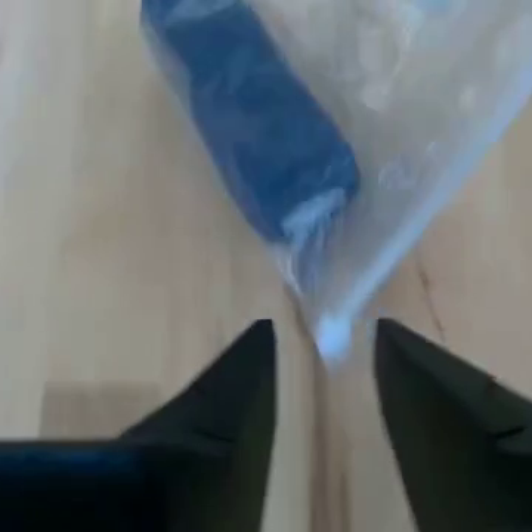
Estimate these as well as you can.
Does the ray from the fingers go within 0.04 meters of the bag near (402, 89)? (yes/no)
no
How far must I push the gripper forward so the fingertips line up with the bag near (402, 89)?
0.117 meters
